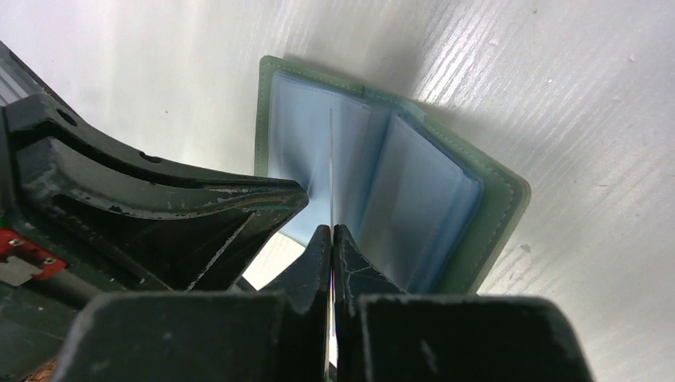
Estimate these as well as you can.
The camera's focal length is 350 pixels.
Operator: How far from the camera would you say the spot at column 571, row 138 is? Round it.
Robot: 13 centimeters.
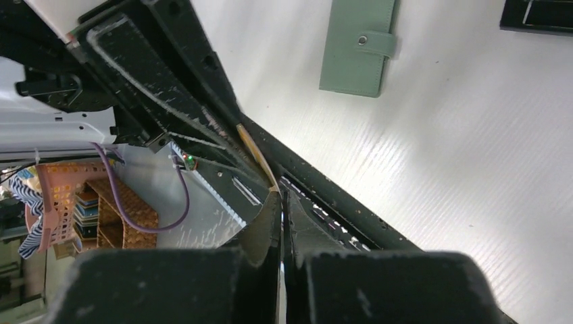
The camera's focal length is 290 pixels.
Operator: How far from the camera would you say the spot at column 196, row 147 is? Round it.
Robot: 21 centimeters.
